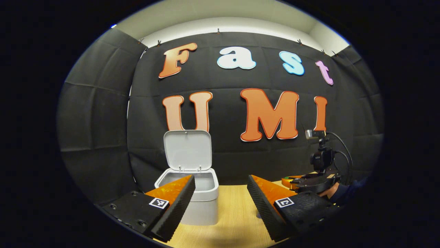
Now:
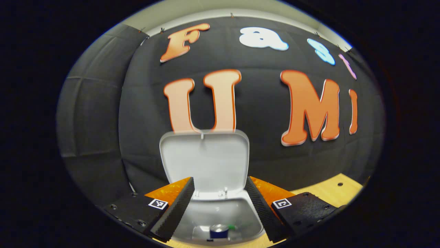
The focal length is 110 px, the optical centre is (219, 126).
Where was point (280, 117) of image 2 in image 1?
[239, 122]
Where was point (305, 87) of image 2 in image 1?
[260, 100]
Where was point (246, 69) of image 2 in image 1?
[219, 88]
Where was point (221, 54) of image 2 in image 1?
[202, 76]
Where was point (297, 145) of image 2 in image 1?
[254, 141]
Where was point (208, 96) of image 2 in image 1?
[192, 108]
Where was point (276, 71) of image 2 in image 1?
[239, 89]
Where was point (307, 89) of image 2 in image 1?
[262, 101]
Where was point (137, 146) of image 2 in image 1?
[142, 141]
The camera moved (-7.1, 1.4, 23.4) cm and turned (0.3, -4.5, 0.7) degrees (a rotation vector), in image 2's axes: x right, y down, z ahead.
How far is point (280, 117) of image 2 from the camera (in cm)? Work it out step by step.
Same point in image 1: (239, 122)
Lens distortion: too large to triangulate
Depth by eye: about 37.1 cm
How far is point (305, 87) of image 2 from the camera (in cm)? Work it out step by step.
Same point in image 1: (260, 100)
Lens distortion: too large to triangulate
Depth by eye: about 33.2 cm
